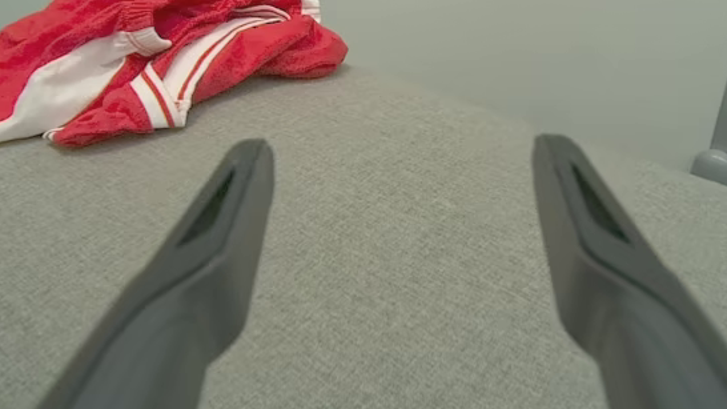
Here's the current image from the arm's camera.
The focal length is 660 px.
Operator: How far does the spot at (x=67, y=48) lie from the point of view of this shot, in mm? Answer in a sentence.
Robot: The spot at (x=67, y=48) has a depth from the camera of 391mm.
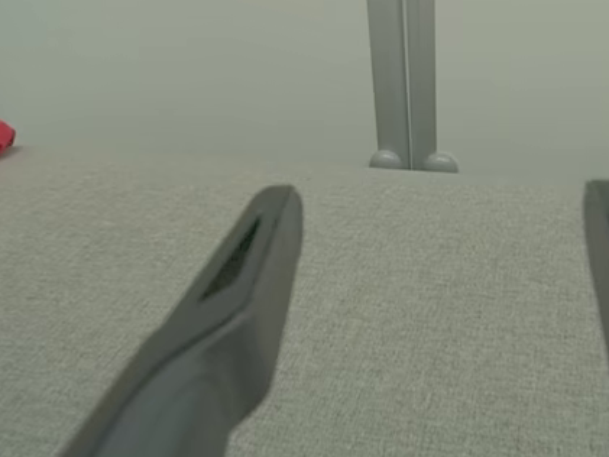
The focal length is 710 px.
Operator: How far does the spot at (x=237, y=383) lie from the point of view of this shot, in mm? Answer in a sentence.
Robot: The spot at (x=237, y=383) has a depth from the camera of 88mm.
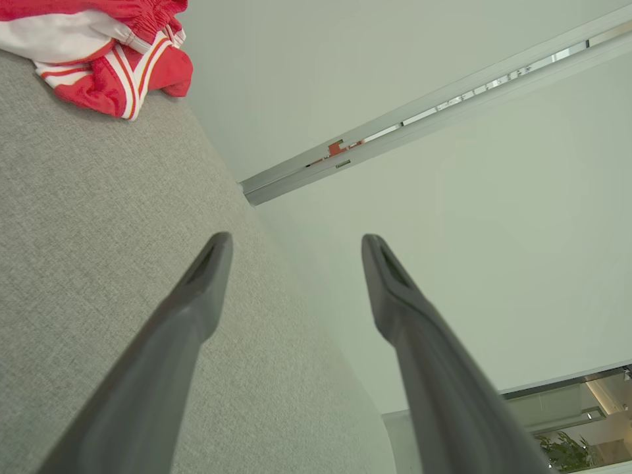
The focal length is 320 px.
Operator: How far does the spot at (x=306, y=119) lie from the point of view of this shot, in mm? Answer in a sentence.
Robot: The spot at (x=306, y=119) has a depth from the camera of 686mm.
